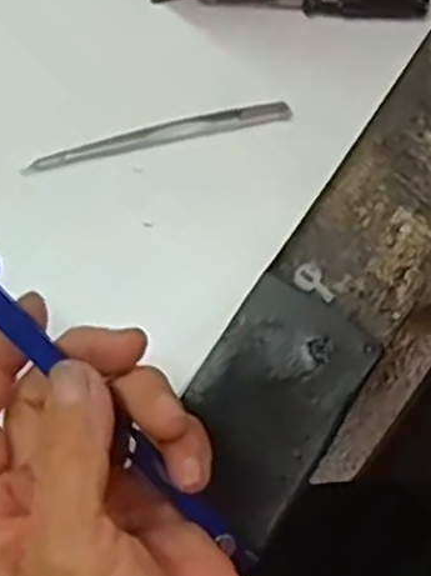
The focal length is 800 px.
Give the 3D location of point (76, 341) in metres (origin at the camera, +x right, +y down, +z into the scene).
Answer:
(-0.041, 0.016, 0.235)

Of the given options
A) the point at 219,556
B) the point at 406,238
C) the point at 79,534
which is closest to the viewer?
the point at 79,534

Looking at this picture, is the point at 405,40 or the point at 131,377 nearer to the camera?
the point at 131,377

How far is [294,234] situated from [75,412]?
0.130 m

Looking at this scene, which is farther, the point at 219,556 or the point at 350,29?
the point at 350,29

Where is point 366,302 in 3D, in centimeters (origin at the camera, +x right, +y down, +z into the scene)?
(5.8, 0.6, 30.7)

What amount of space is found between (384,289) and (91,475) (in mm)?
149

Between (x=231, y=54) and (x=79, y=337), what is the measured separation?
0.501 feet

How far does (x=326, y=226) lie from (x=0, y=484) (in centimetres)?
15.8

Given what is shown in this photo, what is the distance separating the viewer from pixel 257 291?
0.298 meters

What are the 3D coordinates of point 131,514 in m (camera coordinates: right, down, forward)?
(-0.025, 0.068, 0.242)

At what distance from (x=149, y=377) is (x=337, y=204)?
0.121 metres

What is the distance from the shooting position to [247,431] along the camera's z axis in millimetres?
285

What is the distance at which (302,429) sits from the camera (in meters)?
0.287

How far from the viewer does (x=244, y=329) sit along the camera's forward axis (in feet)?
0.962

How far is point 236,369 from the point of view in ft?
0.950

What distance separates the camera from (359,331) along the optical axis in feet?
0.971

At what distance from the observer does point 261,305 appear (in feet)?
0.973

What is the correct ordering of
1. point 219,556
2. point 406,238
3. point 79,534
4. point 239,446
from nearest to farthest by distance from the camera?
point 79,534, point 219,556, point 239,446, point 406,238

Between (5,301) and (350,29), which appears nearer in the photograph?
(5,301)

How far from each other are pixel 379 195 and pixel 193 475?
14.5 cm

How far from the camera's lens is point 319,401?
0.948 ft

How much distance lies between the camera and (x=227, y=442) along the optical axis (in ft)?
0.929
